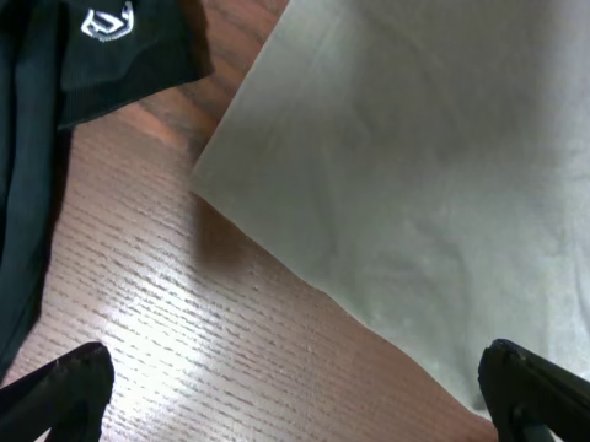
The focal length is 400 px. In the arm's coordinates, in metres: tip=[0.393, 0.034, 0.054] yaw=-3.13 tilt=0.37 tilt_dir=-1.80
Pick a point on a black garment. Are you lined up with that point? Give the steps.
Black garment: pixel (4, 38)
Spot straight below the gripper: (281, 290)
Gap right in the picture ~ -0.089 m
Gap up in the picture ~ 0.087 m
Picture right, in the arm's axes = (cos(yaw), sin(yaw)) = (cos(-3.13), sin(-3.13)) = (-1.000, -0.012)
Picture up, in the arm's axes = (-sin(yaw), cos(yaw)) = (0.012, -1.000)
Move = gap right * picture right + gap up * picture up = -0.089 * (-1.000, -0.012) + 0.087 * (0.012, -1.000) = (0.090, -0.086) m
New position = tip + move = (0.393, 0.034) + (0.090, -0.086) = (0.483, -0.052) m
Length of the move = sqrt(0.090**2 + (-0.086)**2) = 0.124 m
Lined up (within 0.02 m)? 0.124 >= 0.02, so no
